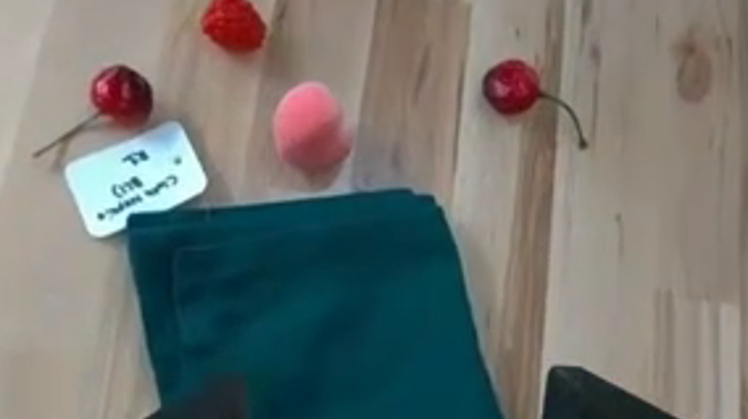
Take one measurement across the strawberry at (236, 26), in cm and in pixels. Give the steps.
Physical size ≈ 2.7 cm
Edge pixels: (210, 1), (259, 49)
Apparent size = √((259 - 210)² + (49 - 1)²) = 69 px
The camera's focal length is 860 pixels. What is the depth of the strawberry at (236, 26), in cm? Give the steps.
Distance from the camera = focal length · physical size / apparent size = 860 · 2.7 / 69 = 33.7 cm
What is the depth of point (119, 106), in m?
0.332
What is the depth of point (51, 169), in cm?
33.6
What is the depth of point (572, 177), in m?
0.374
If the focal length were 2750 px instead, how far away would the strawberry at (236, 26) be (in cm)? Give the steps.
Distance from the camera = focal length · physical size / apparent size = 2750 · 2.7 / 69 = 107.6 cm
